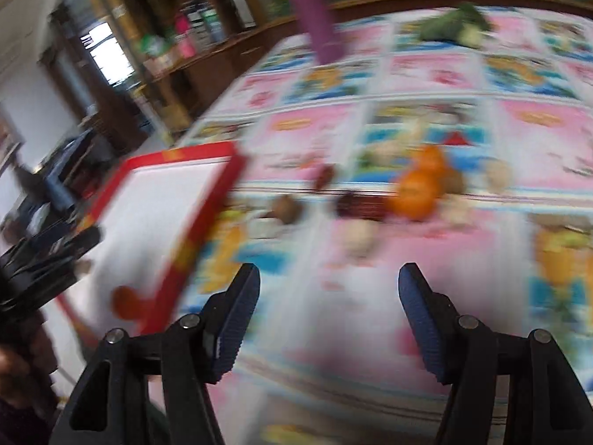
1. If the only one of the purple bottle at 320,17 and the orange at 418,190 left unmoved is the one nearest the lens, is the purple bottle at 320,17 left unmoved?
no
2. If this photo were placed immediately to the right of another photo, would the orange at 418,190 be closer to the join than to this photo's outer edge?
no
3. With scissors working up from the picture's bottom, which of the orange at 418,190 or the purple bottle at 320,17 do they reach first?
the orange
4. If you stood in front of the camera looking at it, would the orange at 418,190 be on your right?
no
